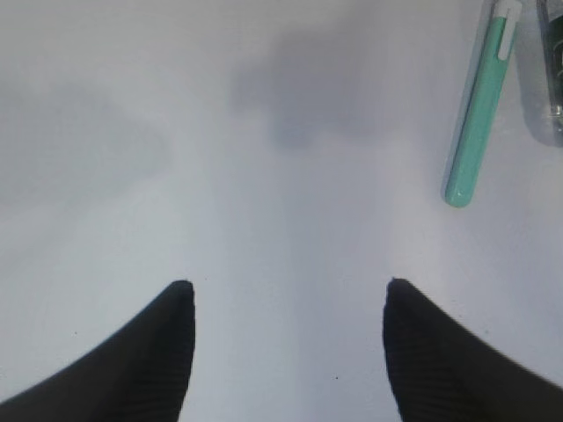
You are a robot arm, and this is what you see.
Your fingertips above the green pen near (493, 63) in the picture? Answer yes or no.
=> no
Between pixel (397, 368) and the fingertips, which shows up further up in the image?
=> the fingertips
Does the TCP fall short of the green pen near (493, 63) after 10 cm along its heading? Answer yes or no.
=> yes
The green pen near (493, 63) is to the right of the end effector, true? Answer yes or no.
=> yes
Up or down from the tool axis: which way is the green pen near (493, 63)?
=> up
